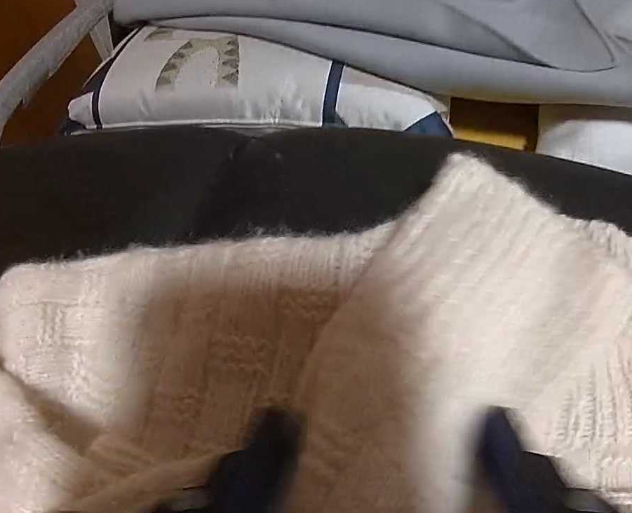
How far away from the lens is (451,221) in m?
0.133

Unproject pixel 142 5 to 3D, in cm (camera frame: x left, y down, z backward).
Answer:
(27.9, -38.6, -54.0)

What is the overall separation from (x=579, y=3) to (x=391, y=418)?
21.16 inches

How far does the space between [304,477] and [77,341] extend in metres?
0.103

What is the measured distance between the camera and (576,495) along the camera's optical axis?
0.212 feet

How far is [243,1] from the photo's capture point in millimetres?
462

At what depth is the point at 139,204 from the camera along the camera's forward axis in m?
0.217

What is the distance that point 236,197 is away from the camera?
0.206 metres

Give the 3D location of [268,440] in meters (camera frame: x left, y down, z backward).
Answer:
(0.012, 0.043, -0.095)

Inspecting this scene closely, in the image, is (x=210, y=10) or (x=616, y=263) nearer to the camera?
(x=616, y=263)

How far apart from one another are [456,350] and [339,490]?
5.0 cm

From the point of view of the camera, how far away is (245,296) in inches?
5.66

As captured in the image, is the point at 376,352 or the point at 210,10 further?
the point at 210,10

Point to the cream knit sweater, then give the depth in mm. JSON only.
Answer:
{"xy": [456, 344], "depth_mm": 112}

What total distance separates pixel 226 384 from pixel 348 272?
0.177 ft

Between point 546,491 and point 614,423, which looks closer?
point 546,491

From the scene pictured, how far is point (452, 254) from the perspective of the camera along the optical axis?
0.127m

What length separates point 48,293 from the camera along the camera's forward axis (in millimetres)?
151
